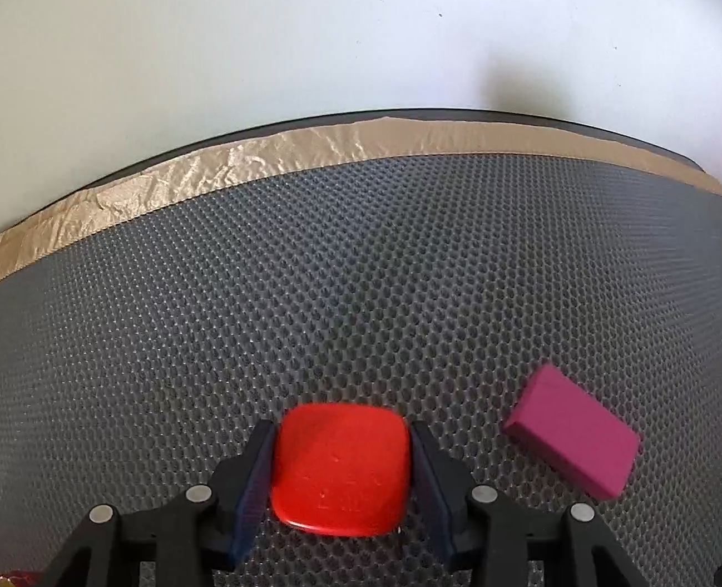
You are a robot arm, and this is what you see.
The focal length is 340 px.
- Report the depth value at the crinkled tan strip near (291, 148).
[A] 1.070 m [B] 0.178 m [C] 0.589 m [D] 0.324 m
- B
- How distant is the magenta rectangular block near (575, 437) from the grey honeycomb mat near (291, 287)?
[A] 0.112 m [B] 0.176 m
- A
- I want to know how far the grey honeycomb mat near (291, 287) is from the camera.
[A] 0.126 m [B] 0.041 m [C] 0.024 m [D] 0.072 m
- A
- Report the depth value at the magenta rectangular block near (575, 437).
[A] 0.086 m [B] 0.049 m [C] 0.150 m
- A
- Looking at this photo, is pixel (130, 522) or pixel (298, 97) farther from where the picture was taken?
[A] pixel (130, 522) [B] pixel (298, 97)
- B
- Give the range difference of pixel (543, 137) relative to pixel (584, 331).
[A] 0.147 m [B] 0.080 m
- B
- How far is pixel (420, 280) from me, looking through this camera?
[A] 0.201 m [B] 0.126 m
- B
